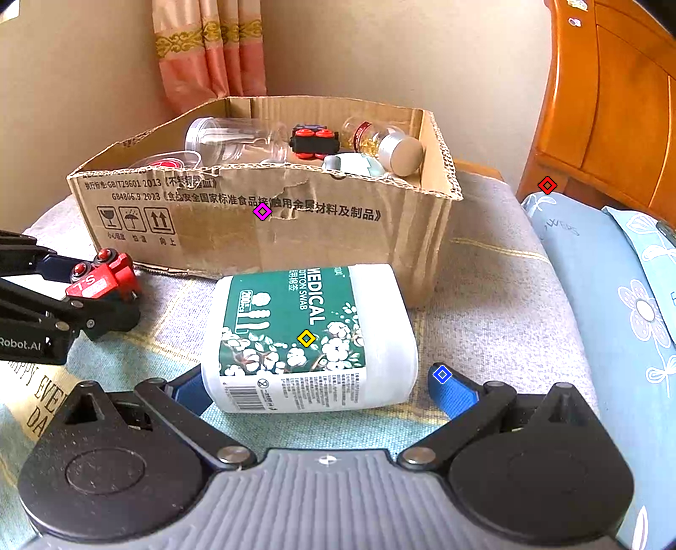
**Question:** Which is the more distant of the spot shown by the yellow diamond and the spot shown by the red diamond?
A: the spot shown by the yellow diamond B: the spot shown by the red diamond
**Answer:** B

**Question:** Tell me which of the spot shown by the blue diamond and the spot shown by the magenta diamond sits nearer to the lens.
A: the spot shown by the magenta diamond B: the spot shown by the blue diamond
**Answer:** B

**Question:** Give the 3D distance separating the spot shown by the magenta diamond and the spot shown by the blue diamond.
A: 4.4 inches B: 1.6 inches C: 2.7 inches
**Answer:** A

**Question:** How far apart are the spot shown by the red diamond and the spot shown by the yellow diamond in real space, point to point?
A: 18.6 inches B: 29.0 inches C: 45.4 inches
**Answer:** B

